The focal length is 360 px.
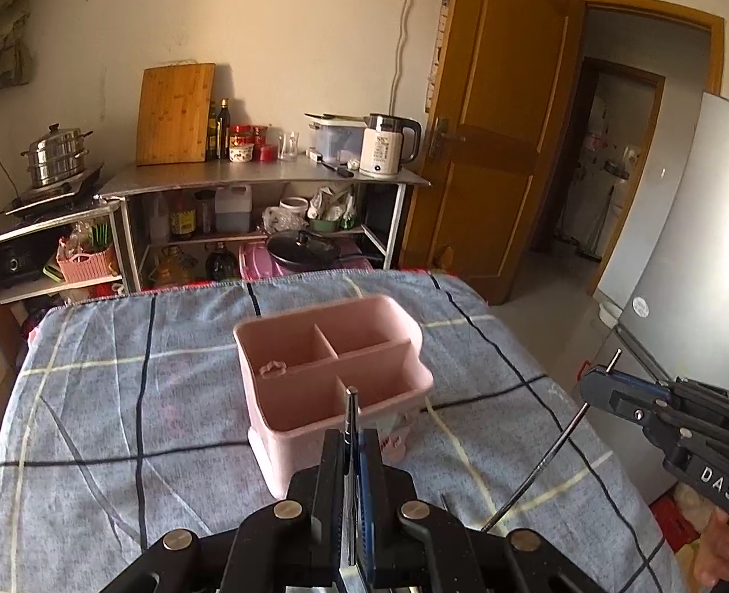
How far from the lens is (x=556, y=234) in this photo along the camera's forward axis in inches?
124.13

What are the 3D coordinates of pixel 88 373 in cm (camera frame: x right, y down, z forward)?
(-36.1, 8.7, 35.5)

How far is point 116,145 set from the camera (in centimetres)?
117.4

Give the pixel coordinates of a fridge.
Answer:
[705, 220]

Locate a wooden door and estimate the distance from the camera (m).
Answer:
(497, 134), 1.432 m

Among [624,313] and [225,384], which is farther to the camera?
[624,313]

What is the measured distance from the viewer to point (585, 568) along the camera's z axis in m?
0.23

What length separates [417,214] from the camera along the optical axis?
153.8 centimetres

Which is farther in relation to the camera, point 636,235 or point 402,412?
point 636,235

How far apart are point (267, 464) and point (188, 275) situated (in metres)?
1.42

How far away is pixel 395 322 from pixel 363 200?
4.723 ft

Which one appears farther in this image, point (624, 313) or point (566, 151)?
point (566, 151)

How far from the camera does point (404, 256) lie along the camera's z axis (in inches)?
64.94

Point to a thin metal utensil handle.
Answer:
[352,406]

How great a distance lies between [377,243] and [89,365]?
1310 mm

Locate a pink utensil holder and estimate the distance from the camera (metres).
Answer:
(329, 371), 0.282 metres

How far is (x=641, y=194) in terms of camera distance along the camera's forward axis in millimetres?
2039

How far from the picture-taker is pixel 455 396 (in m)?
0.43

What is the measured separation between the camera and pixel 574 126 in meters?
2.53

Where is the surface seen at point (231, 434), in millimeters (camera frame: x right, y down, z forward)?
(-139, 141, 333)

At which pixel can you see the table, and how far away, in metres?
(126, 406), 0.329 metres

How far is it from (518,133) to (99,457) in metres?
1.83
